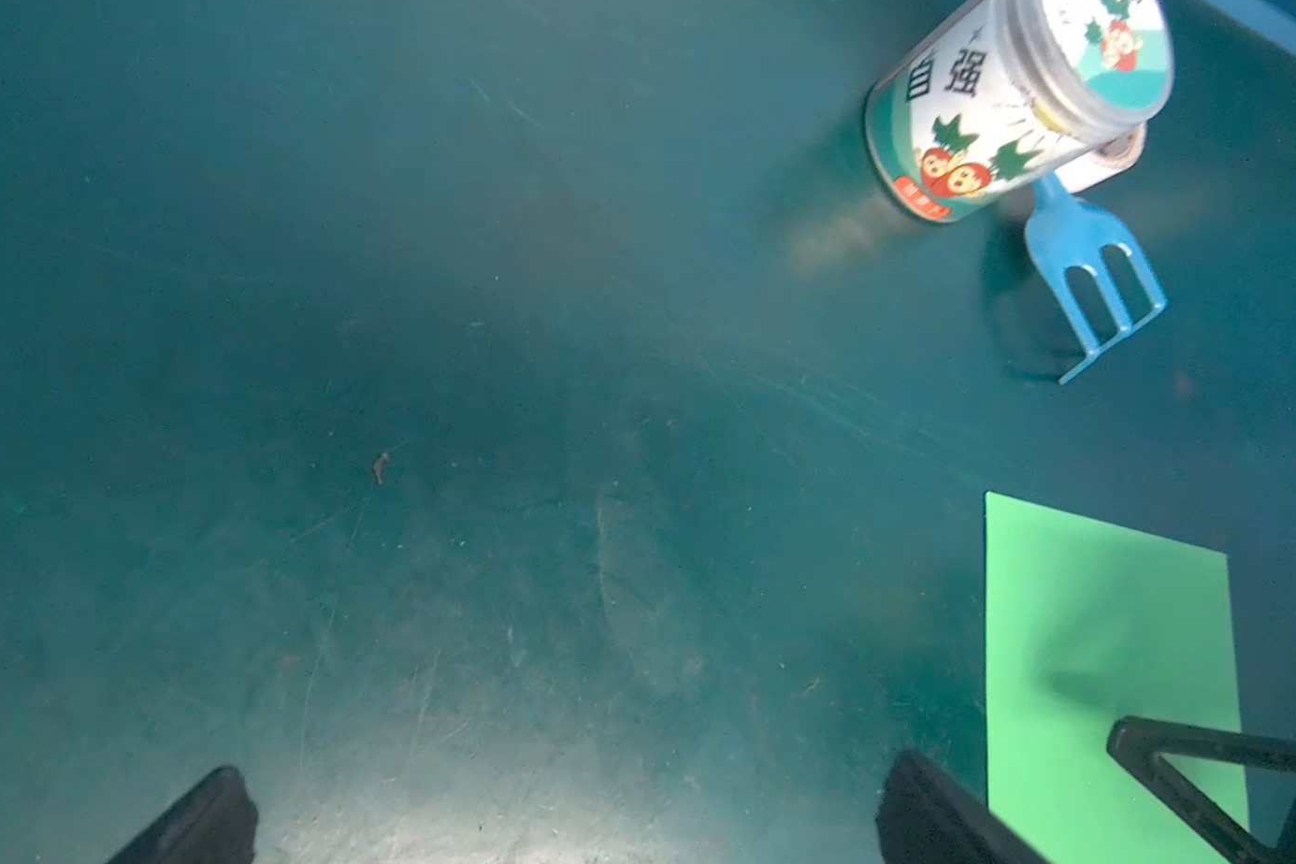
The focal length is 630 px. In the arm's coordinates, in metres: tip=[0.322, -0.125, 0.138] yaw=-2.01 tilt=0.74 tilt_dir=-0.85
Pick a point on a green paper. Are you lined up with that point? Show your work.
Green paper: at (1107, 601)
Where the gripper would land if it went straight down: (426, 640)
Offset right in the picture ~ 0.351 m
Offset up in the picture ~ -0.001 m
Picture right, in the arm's axes = (cos(yaw), sin(yaw)) = (cos(-2.01), sin(-2.01)) = (-0.425, -0.905)
Picture up, in the arm's axes = (-sin(yaw), cos(yaw)) = (0.905, -0.425)
Move = offset right * picture right + offset up * picture up = 0.351 * (-0.425, -0.905) + (-0.001) * (0.905, -0.425) = (-0.150, -0.317) m
Goal = tip + move = (0.322, -0.125) + (-0.150, -0.317) = (0.172, -0.442) m
Length of the move = sqrt((-0.150)**2 + (-0.317)**2) = 0.351 m
Lined up (within 0.02 m)? 0.351 >= 0.02, so no
